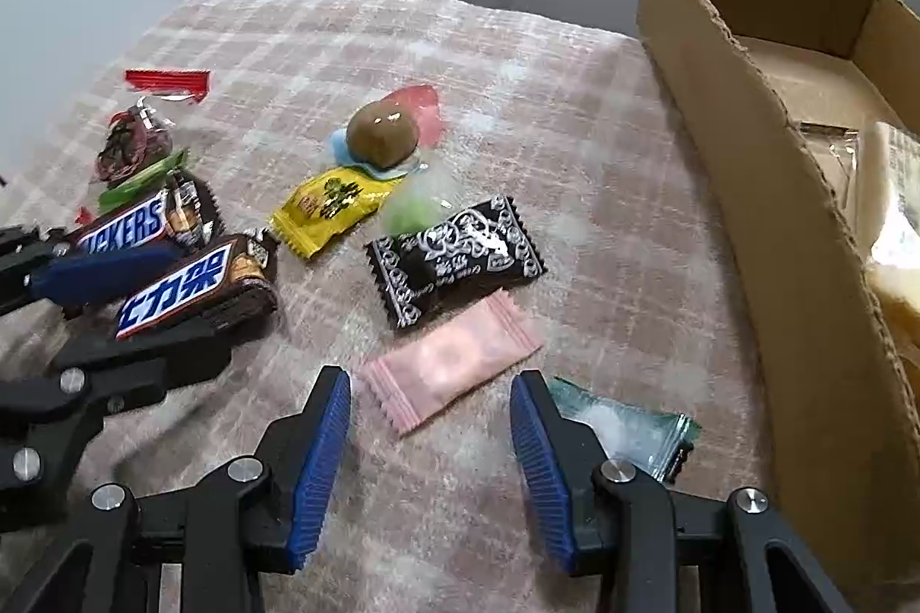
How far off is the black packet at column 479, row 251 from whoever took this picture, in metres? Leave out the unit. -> 0.139
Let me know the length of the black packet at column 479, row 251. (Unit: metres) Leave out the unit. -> 0.049
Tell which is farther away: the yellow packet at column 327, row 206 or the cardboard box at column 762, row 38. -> cardboard box
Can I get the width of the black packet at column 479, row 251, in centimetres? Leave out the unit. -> 2.5
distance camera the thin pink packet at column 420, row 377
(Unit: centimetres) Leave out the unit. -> 13.0
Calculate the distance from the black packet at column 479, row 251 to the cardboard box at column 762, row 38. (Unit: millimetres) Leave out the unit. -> 216
